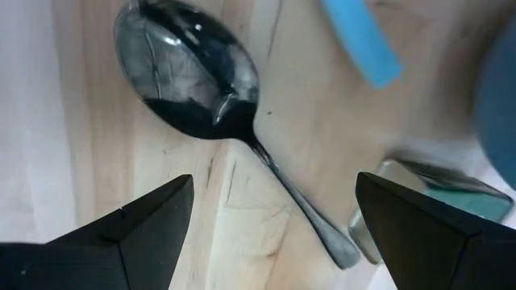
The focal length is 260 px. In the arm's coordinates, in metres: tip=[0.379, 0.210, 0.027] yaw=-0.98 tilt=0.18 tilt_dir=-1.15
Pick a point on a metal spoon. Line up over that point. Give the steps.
Metal spoon: at (189, 84)
Going straight down, the gripper lands at: (266, 156)
Gap right in the picture ≈ -0.034 m
Gap up in the picture ≈ 0.041 m
Picture right, in the arm's axes = (cos(yaw), sin(yaw)) = (cos(-0.98), sin(-0.98)) = (0.557, -0.830)
Picture up, in the arm's axes = (-sin(yaw), cos(yaw)) = (0.830, 0.557)
Move = gap right · picture right + gap up · picture up = -0.034 · (0.557, -0.830) + 0.041 · (0.830, 0.557) = (0.015, 0.051) m
Goal = tip + move = (0.379, 0.210) + (0.015, 0.051) = (0.394, 0.261) m
Length of the move = √(0.015² + 0.051²) = 0.053 m
Already lined up (within 0.02 m)? 0.053 ≥ 0.02, so no
